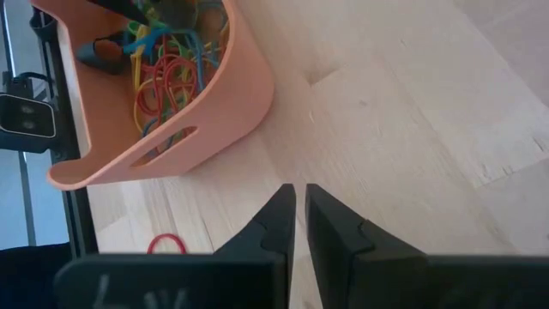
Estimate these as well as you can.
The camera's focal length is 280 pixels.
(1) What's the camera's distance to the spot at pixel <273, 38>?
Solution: About 20.6 cm.
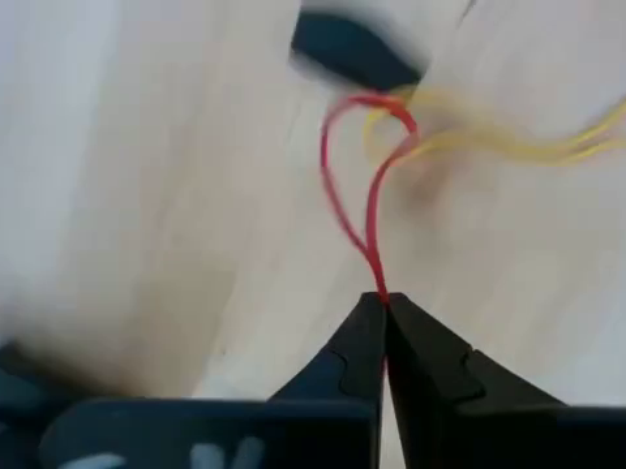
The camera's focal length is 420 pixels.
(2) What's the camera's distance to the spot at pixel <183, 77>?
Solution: About 19.0 cm.
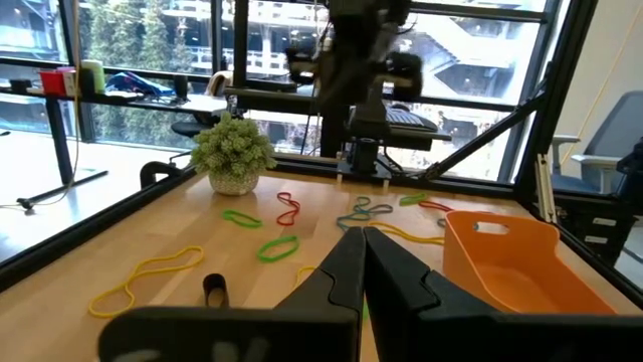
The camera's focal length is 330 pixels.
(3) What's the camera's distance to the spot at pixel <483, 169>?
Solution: About 222.6 cm.
